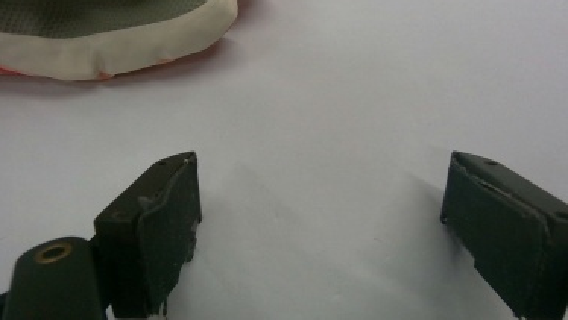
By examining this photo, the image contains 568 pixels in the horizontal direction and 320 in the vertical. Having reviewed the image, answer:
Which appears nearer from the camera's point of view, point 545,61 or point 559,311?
point 559,311

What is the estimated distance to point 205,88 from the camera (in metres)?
0.140

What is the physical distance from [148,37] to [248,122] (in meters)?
0.052

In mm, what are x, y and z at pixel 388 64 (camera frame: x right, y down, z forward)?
(47, -43, 147)

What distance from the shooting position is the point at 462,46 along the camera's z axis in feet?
0.498

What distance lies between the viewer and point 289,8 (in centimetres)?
16.1

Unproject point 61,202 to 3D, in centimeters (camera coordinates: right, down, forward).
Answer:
(-7.7, 1.5, 11.6)

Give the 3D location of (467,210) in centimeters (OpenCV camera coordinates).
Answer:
(4.6, 1.3, 8.1)

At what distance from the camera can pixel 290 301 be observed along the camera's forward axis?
102 mm

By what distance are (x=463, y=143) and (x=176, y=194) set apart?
0.358ft

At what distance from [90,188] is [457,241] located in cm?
12.1

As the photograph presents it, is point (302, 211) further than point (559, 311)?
Yes

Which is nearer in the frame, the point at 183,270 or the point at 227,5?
the point at 183,270

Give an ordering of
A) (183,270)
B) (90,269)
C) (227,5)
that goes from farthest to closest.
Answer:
(227,5)
(183,270)
(90,269)

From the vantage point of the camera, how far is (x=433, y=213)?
11.0 centimetres

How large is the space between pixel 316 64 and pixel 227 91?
0.041 meters

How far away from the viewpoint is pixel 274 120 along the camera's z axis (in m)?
0.132

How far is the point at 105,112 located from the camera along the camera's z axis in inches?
5.27

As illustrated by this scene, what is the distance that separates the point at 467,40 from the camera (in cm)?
15.4

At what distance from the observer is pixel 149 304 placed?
0.070m

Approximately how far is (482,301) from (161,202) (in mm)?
87

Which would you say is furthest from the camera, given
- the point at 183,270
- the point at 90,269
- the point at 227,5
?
the point at 227,5

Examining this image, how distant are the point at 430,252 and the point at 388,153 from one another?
0.130 ft
